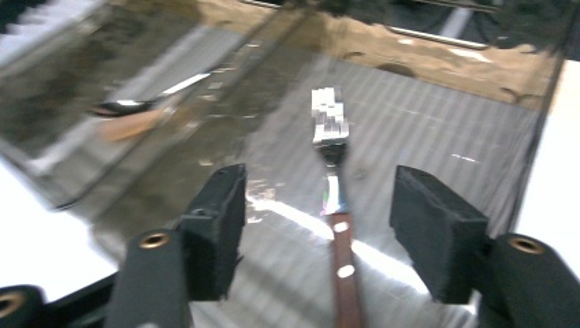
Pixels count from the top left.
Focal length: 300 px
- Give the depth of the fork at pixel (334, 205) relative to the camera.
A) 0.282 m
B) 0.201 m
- B
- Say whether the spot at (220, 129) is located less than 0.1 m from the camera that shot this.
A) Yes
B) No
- B
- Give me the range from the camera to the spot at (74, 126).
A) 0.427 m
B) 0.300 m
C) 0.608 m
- B
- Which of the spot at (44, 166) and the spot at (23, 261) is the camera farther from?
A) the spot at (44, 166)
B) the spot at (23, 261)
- A
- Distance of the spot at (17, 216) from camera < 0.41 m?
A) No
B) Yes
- B
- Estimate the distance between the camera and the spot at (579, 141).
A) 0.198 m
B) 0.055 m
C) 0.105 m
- A
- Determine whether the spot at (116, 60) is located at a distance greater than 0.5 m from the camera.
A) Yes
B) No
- B
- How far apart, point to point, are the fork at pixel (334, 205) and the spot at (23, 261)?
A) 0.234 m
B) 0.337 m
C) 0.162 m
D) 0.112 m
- A
